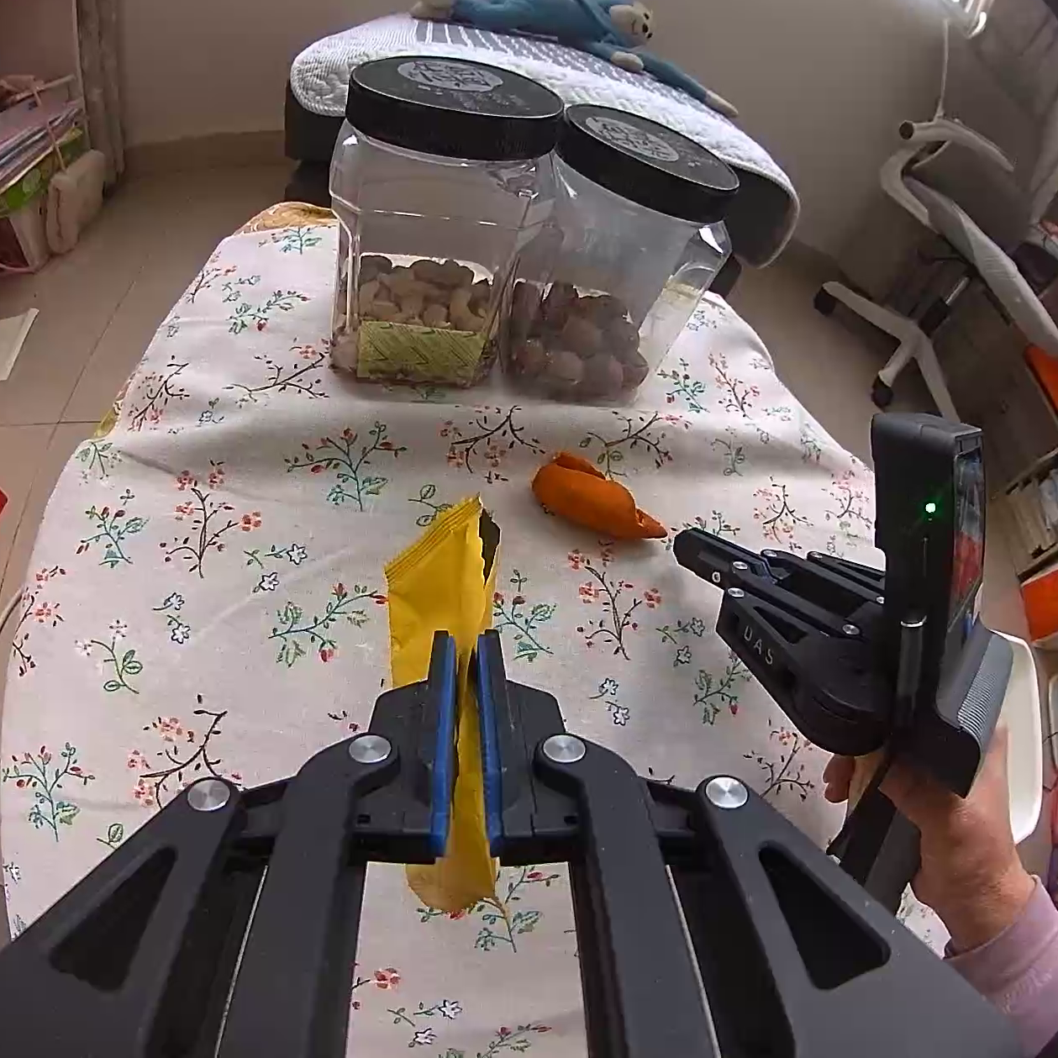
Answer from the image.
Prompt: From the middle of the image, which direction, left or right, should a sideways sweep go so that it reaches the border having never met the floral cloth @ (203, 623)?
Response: right

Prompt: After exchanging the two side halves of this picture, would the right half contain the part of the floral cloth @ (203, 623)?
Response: yes

